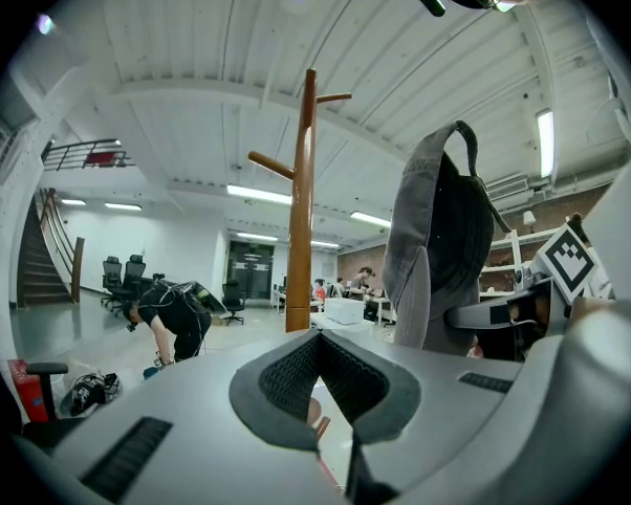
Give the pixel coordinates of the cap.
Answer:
(441,247)

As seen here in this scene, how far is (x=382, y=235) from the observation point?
14.987 feet

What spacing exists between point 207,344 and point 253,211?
117.02 inches

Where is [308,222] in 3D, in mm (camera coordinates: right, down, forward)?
(-9, -41, 212)

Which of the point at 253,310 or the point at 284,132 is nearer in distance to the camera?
the point at 284,132

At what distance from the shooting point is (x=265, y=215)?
3.883 metres

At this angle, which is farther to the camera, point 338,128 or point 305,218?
point 338,128

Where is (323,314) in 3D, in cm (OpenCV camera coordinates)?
(11.0, 88.5, 214.9)

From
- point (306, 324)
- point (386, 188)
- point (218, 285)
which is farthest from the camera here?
point (218, 285)

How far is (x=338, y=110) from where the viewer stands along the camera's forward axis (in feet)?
4.095

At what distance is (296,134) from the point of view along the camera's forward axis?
5.146 ft

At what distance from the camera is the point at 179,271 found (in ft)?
10.062

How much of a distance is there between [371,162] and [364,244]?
3.178m

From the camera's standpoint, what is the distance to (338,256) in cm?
532.0

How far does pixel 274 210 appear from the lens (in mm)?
3573

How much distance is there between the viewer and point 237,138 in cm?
156.6

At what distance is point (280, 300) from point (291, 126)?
469.2 cm

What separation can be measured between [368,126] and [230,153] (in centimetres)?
177.6

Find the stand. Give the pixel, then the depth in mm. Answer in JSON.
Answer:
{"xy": [300, 211], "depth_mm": 209}
